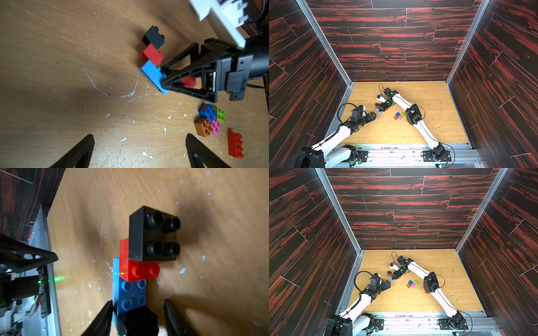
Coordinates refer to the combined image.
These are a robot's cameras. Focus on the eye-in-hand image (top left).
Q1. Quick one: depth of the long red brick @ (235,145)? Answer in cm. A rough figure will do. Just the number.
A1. 27

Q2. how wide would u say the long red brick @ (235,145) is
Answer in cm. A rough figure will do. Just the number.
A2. 4

